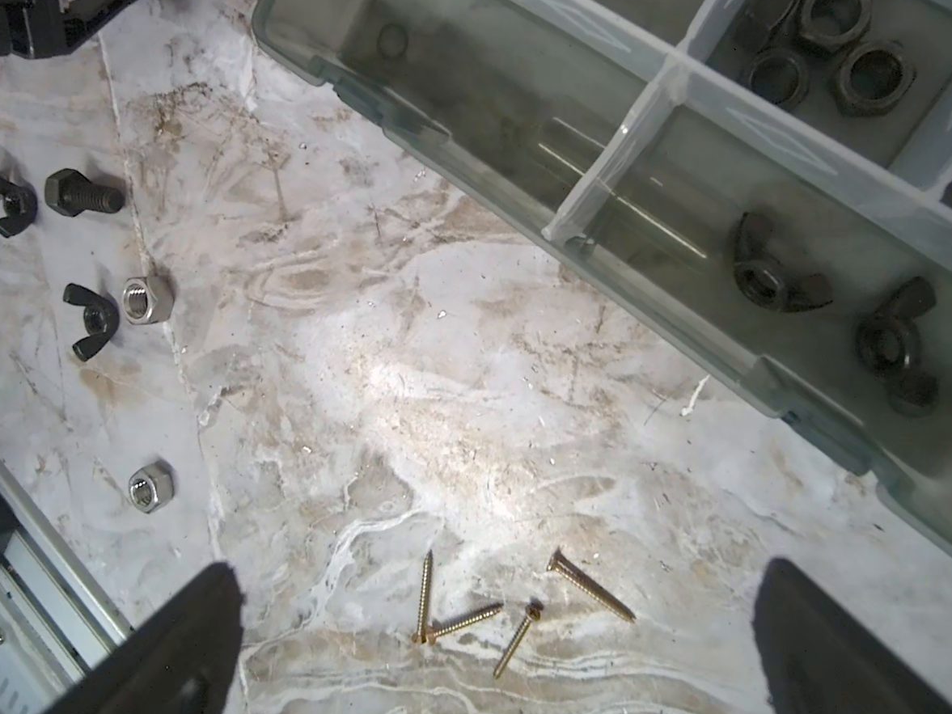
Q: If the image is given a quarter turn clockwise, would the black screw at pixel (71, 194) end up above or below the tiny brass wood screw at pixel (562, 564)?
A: Above
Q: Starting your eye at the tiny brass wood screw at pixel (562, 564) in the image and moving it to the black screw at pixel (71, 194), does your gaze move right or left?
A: Left
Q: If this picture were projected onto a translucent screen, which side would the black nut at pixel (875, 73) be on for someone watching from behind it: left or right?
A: Left
